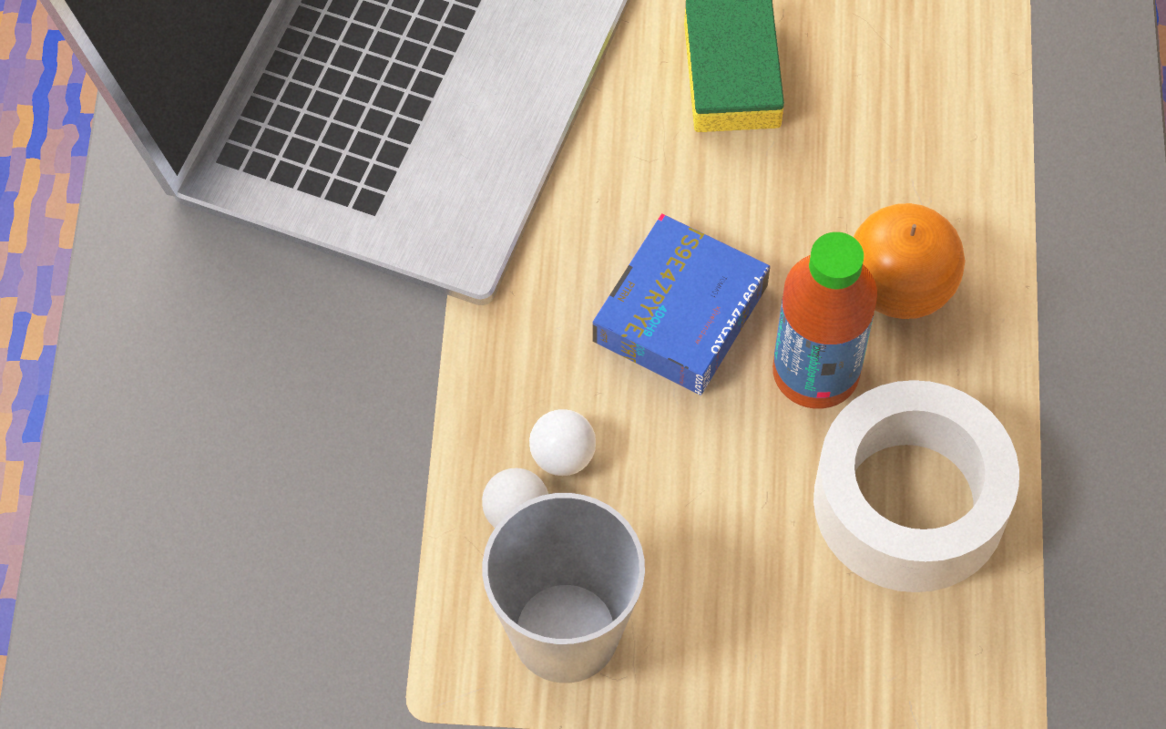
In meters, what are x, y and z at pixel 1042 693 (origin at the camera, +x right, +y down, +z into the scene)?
(0.265, 0.190, 1.384)

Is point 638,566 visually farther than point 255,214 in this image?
No

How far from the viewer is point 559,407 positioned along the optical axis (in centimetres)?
146.9

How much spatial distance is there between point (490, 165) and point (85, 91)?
100.4cm

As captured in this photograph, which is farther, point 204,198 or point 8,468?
point 8,468

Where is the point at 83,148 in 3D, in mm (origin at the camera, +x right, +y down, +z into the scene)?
(-498, -216, 2392)

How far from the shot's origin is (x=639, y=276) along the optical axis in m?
1.478

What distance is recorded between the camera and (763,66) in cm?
154.6

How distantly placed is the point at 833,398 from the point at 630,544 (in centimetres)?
19.9

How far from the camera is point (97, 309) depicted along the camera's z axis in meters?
1.501

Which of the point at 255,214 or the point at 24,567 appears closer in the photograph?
the point at 24,567

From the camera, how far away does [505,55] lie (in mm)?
1571

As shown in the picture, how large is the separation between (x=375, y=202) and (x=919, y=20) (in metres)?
0.385

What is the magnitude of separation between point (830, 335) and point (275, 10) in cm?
45.8

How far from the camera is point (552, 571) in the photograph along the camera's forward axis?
139.7 centimetres

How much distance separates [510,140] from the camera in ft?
5.058

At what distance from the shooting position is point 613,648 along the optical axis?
136.2 centimetres
